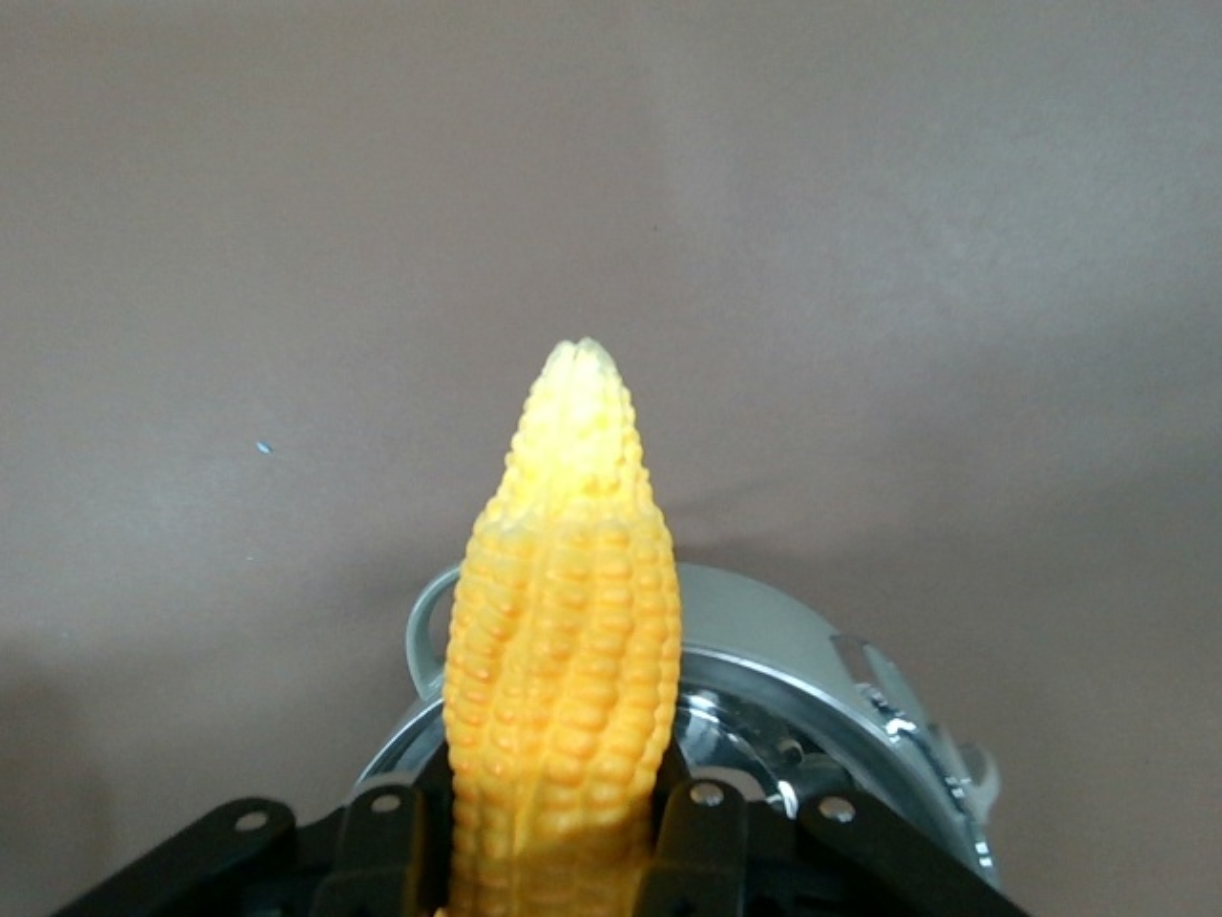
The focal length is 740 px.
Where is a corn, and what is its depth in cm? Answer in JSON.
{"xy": [564, 631], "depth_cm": 11.7}
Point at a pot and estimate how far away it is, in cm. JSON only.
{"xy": [764, 669], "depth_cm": 21.2}
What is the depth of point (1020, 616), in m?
0.352
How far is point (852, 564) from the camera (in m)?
0.358
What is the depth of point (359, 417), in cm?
37.6
